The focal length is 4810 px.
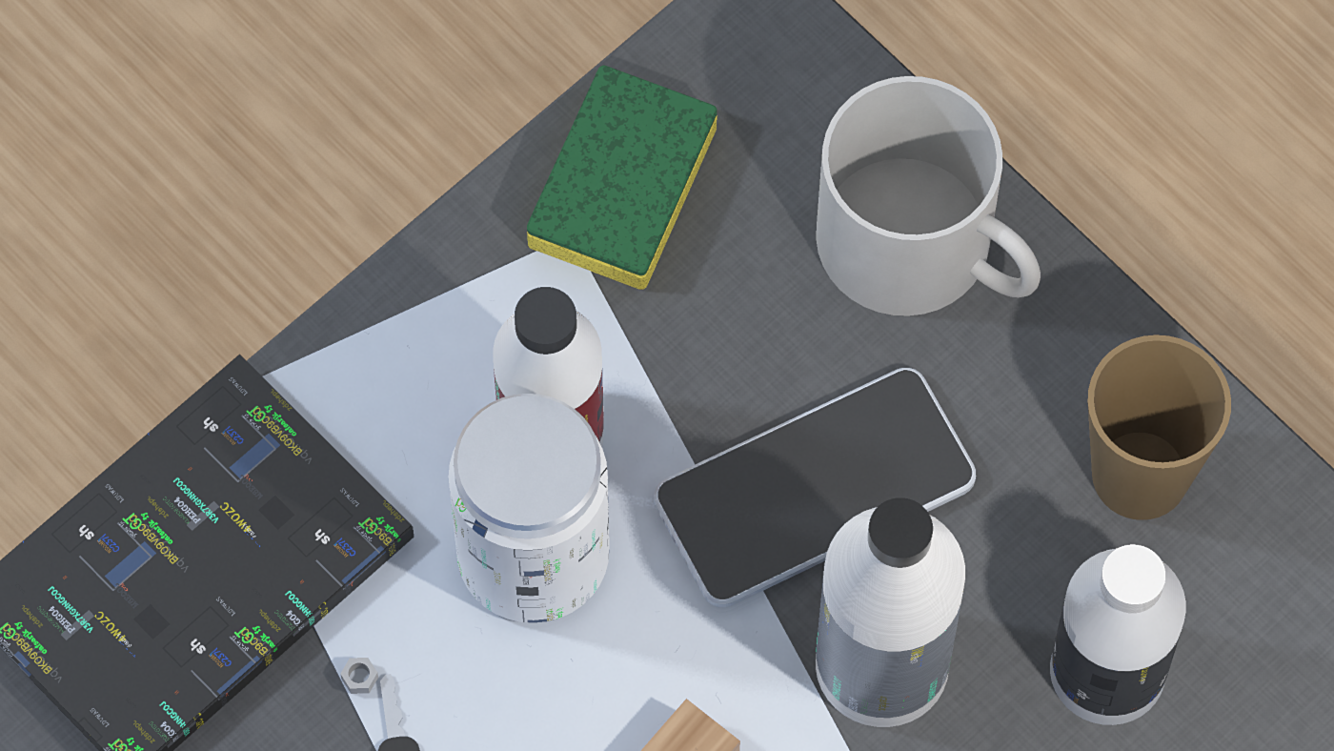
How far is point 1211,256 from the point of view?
3193 mm

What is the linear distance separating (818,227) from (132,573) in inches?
15.50

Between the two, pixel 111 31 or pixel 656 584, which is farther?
pixel 111 31

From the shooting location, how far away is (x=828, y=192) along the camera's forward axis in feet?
7.918

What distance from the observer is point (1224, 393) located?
2362mm

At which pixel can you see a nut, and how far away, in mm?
(354, 665), 2406 mm

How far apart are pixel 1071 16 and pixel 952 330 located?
81.7cm

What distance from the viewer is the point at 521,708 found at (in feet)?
7.887

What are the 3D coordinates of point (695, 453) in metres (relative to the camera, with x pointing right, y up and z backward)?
(0.014, -0.040, -2.457)

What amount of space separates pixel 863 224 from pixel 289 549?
33.1cm

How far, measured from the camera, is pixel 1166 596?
2305 millimetres

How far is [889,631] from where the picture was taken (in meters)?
2.274

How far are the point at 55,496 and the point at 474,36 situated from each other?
0.426 m

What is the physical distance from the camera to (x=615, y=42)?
10.669 ft

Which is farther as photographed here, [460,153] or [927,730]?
[460,153]

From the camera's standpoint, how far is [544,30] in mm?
3255

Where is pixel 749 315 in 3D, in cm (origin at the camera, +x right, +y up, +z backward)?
(4.3, 3.1, -248.6)

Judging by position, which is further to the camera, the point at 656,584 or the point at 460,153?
the point at 460,153
